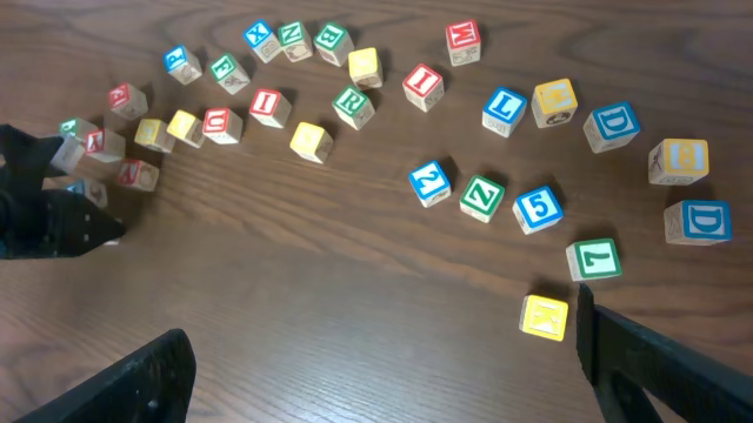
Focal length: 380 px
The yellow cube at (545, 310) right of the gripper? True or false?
True.

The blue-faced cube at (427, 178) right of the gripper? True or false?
True.

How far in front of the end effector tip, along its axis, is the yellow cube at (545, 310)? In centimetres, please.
Around 17.3 cm.

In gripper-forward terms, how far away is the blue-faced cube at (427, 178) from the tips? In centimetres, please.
Around 26.4 cm.

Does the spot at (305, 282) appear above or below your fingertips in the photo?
Above.

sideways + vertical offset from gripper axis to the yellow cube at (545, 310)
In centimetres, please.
13.7 cm to the right, 12.9 cm down.

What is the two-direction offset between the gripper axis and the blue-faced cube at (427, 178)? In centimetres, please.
4.9 cm to the right, 5.0 cm down.

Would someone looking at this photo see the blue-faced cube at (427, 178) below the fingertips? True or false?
False.

